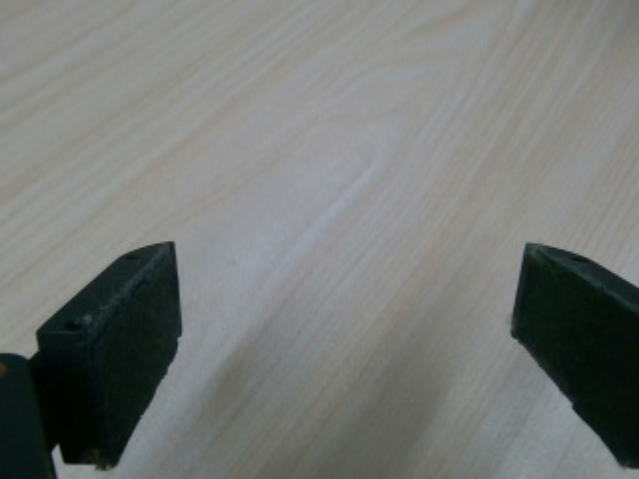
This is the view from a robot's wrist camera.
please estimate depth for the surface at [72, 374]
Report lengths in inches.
2.5
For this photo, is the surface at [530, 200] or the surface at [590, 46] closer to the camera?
surface at [530, 200]
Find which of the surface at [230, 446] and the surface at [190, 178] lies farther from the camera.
surface at [190, 178]
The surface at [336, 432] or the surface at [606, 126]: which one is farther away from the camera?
surface at [606, 126]
